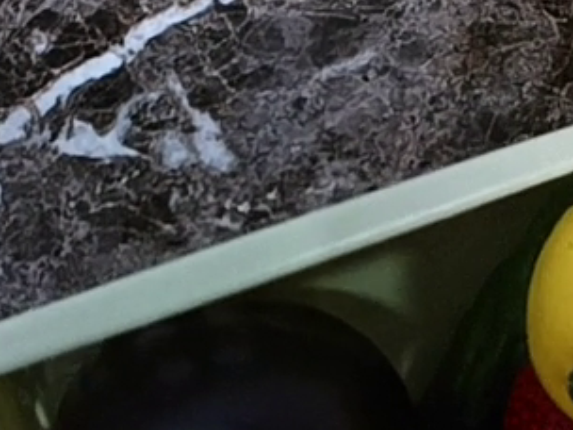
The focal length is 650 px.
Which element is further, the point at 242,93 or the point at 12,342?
the point at 242,93

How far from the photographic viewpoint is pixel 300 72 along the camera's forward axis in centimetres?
16.3

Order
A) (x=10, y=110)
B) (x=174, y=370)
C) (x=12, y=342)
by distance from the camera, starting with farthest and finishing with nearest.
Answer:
(x=10, y=110) > (x=174, y=370) > (x=12, y=342)

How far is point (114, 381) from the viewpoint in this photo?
0.091m

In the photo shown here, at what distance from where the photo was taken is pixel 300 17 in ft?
0.536

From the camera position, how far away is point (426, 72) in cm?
16.9

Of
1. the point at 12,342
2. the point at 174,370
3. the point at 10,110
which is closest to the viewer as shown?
the point at 12,342

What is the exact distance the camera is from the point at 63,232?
0.491 ft

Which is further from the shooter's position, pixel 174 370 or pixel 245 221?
pixel 245 221

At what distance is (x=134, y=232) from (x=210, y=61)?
0.047 metres

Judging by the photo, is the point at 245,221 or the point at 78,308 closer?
the point at 78,308

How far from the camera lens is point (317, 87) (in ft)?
0.536

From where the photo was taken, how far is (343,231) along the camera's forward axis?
0.076m

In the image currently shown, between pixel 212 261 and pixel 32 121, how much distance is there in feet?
0.318

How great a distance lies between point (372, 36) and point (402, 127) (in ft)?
0.083

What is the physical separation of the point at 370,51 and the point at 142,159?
0.065 metres

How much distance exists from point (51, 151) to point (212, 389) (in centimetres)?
8.8

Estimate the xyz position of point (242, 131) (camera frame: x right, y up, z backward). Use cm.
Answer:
(-1.1, 2.1, -15.9)

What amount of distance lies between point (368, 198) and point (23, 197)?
10.2cm

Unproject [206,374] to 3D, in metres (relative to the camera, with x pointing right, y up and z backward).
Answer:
(-0.011, -0.023, -0.089)

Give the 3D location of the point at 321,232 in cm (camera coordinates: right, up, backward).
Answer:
(0.4, -0.2, -7.6)

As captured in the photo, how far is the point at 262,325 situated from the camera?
99 mm

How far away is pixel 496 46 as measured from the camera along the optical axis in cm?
17.4
